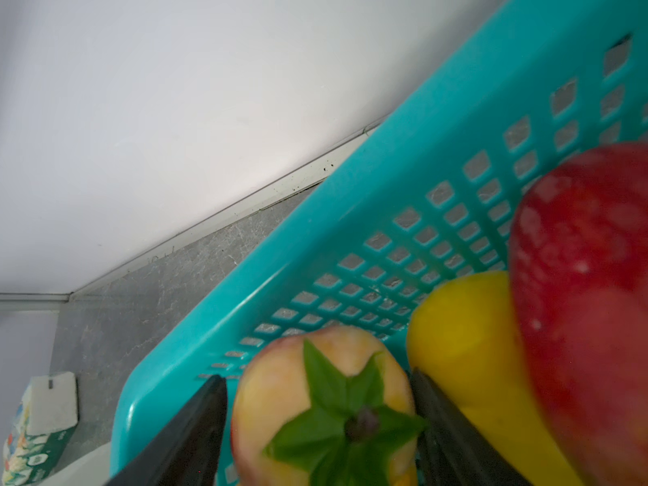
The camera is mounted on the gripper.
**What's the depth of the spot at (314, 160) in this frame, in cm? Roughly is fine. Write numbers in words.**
twenty-three centimetres

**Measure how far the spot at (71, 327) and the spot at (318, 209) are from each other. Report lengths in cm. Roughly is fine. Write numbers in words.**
seventy-one centimetres

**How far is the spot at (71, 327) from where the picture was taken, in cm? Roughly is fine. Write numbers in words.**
fifty-four centimetres

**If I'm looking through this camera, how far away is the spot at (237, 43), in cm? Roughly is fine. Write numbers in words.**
fourteen centimetres

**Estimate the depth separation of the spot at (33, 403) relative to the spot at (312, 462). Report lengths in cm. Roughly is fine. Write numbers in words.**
thirty-five centimetres

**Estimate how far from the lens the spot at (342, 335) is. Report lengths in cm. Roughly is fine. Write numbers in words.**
nine centimetres

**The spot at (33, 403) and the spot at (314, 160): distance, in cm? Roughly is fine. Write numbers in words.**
fifty-six centimetres

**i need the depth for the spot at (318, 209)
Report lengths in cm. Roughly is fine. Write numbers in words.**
eight centimetres

